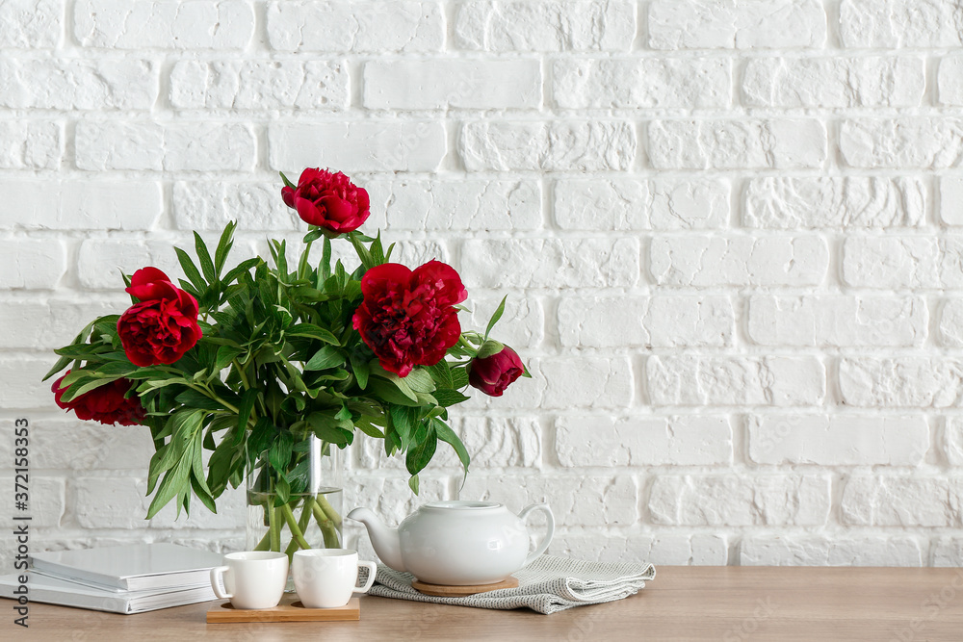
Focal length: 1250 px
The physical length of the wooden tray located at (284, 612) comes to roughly 0.16 m.
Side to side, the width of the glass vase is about 0.12 m.
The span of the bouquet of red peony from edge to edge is 0.49 m.
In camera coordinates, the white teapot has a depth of 1.39 m.
